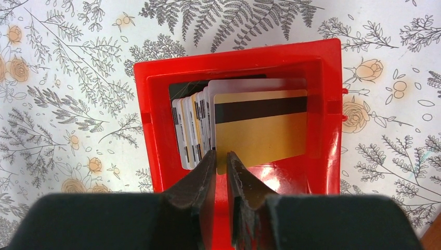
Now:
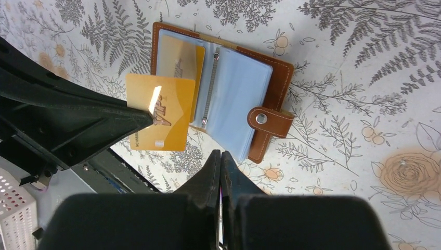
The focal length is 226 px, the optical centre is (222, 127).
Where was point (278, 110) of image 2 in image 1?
out of view
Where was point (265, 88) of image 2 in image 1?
out of view
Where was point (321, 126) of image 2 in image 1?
out of view
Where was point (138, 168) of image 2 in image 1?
out of view
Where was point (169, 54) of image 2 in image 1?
out of view
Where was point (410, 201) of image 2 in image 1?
out of view
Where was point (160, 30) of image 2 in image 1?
out of view
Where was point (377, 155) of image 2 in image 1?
out of view
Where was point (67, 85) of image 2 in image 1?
moved
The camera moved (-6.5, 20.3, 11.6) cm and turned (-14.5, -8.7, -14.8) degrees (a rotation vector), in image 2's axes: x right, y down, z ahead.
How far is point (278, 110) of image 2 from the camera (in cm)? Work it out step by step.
Match in image 1: out of view, so can't triangulate
Depth by eye ≈ 20.1 cm
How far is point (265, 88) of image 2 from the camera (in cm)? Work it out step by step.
Match in image 1: out of view, so can't triangulate
Depth by eye ≈ 18.3 cm
